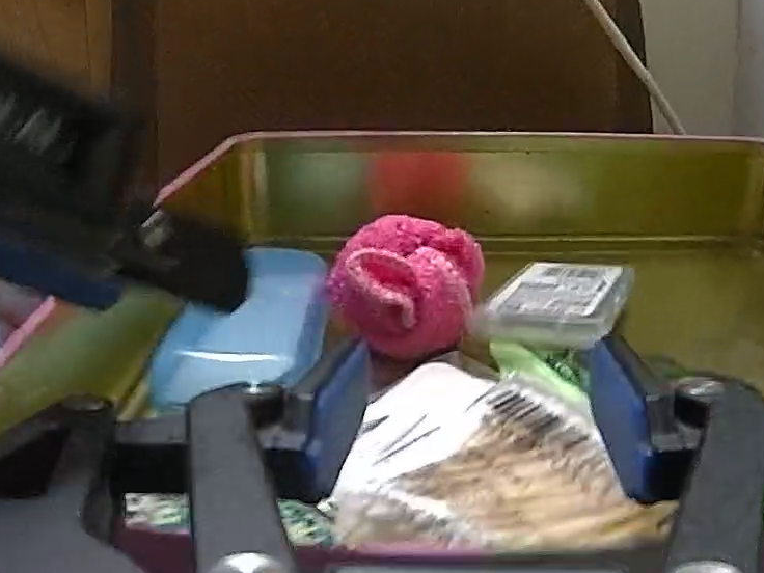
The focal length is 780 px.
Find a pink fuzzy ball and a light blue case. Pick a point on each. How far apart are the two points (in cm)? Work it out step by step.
Pink fuzzy ball: at (405, 285), depth ≈ 29.9 cm
Light blue case: at (237, 335), depth ≈ 25.5 cm
Difference across the image ≈ 5.6 cm
Depth difference = 29.9 − 25.5 = 4.4 cm
Straight-line distance = √(difference across the image² + depth difference²) = √(5.6² + 4.4²) = 7.1 cm
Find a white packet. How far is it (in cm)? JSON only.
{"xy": [439, 418], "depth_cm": 21.5}
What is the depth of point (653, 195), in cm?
42.1
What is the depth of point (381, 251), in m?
0.30
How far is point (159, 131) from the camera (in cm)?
49.8
